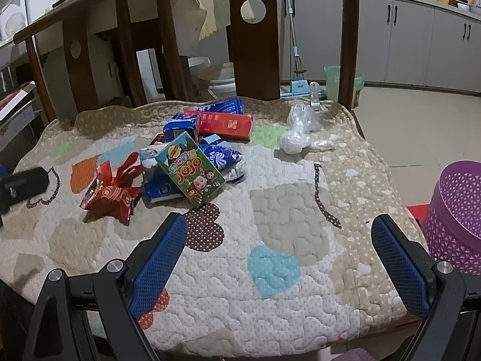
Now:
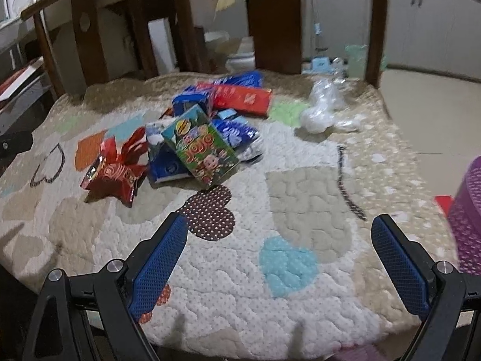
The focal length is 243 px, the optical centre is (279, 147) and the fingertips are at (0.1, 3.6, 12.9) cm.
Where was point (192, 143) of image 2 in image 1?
[183, 166]
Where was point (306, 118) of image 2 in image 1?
[284, 140]
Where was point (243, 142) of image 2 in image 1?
[228, 164]
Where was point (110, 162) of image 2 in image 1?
[107, 184]
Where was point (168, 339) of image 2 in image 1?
[169, 343]
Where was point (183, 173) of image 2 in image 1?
[175, 194]
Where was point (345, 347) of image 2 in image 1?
[331, 341]
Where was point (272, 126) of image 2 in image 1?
[253, 149]
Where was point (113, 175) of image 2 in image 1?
[111, 196]
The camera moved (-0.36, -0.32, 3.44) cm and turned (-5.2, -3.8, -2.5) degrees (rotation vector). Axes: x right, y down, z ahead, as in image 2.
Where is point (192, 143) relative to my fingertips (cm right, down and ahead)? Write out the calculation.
Same point in image 1: (183, 166)
Lens distortion: small
Without the rotation = (183, 166) rotated by (5.2, 3.8, 2.5) degrees = (201, 140)
Parallax in x = 201 - 192 = 9 px, too small to triangulate
Estimated depth ≈ 26.5 cm
Right of the camera ≈ -9.9 cm
Down from the camera ≈ -0.5 cm
Offset = (right, down, depth) - fingertips = (-9.9, -0.5, 26.5) - (0.1, 3.6, 12.9) = (-10.0, -4.1, 13.6) cm
Would closing now pinch that exact spot? no
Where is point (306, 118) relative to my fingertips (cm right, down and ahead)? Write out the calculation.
Same point in image 1: (284, 140)
Lens distortion: small
Without the rotation = (284, 140) rotated by (5.2, 3.8, 2.5) degrees = (301, 118)
Parallax in x = 301 - 306 = -5 px, too small to triangulate
Estimated depth ≈ 33.7 cm
Right of the camera = (x - centre x) * depth / focal length = (306 - 279) * 33.7 / 243 = 3.7 cm
Down from the camera = (y - centre y) * depth / focal length = (118 - 147) * 33.7 / 243 = -4.0 cm
Offset = (right, down, depth) - fingertips = (3.7, -4.0, 33.7) - (0.1, 3.6, 12.9) = (3.6, -7.6, 20.8) cm
Would closing now pinch that exact spot? no
